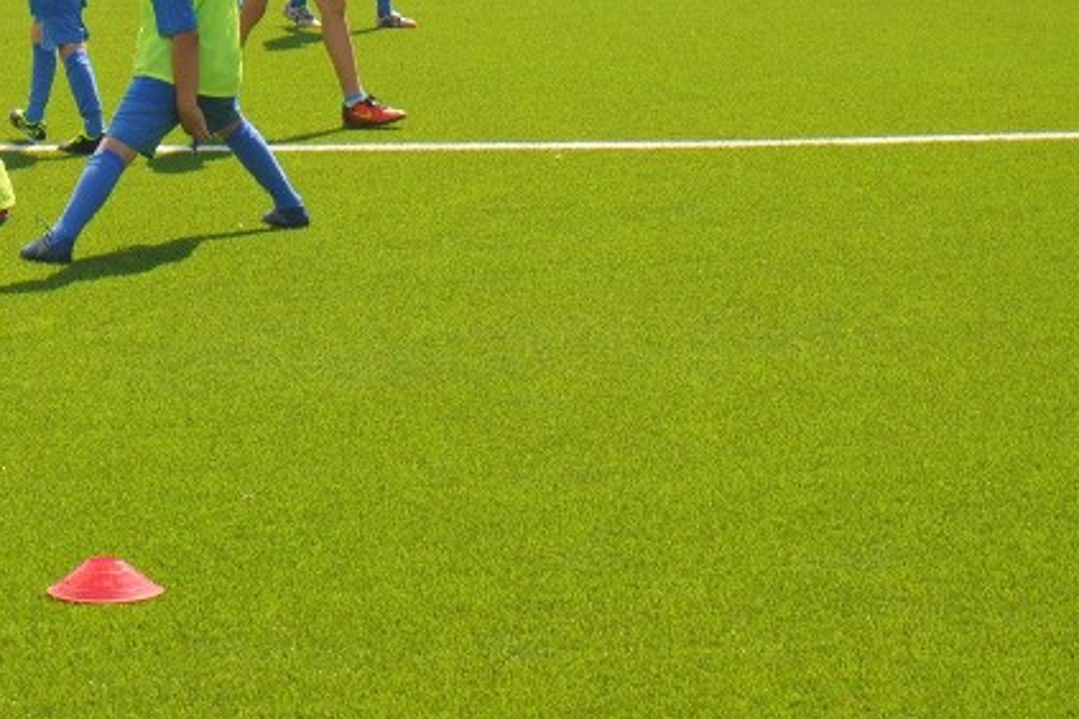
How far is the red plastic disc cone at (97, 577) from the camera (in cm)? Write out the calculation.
Opposite edges: (47, 588), (162, 587)
Actual size ~ 23.7 cm
Size in pixels = sqrt((162 - 47)**2 + (588 - 587)**2) = 115 px
Focal length ~ 2640 px
Distance from the camera = focal length * actual size / size in pixels = 2640 * 23.7 / 115 = 544.1 cm
